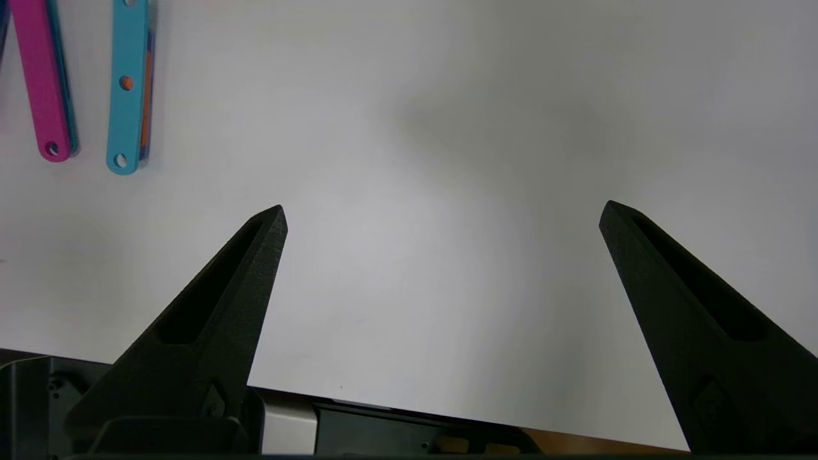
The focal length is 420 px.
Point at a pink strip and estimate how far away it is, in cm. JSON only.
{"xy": [41, 58], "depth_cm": 26.3}
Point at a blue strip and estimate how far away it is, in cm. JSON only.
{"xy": [129, 120], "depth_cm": 26.6}
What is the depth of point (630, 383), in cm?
30.7
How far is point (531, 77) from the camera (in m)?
0.267
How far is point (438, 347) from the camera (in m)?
0.306
